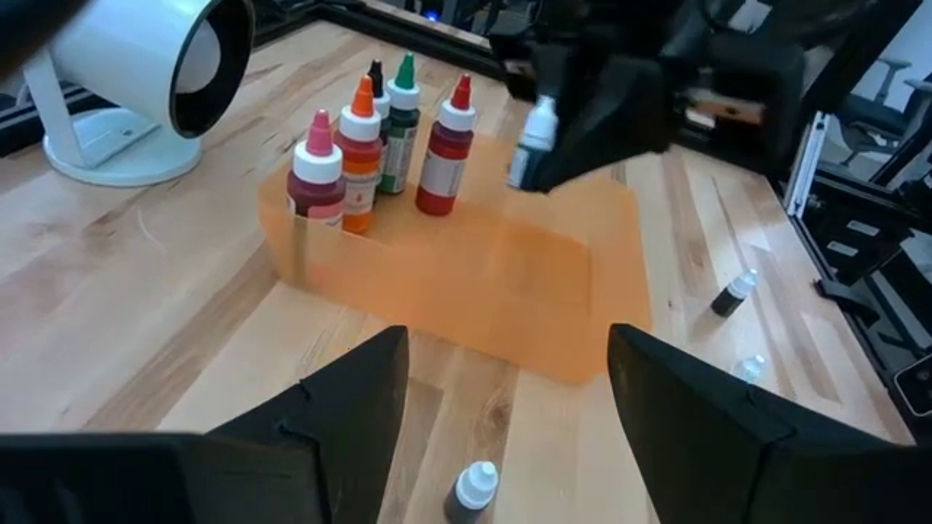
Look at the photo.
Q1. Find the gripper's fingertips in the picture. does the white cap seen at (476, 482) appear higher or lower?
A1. lower

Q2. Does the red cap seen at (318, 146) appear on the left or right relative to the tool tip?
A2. left

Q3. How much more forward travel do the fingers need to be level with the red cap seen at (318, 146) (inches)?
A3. 6.9 in

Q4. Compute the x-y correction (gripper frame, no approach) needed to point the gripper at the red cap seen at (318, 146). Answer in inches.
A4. 3.8 in left, 1.1 in up

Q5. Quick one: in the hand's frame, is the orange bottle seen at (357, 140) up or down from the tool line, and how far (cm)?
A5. 2.7 cm up

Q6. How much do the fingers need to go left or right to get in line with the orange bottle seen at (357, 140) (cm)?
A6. 8.6 cm left

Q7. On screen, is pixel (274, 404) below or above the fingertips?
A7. below

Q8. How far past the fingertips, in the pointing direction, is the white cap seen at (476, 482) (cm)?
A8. 7.1 cm

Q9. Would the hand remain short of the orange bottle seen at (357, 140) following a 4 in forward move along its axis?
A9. yes

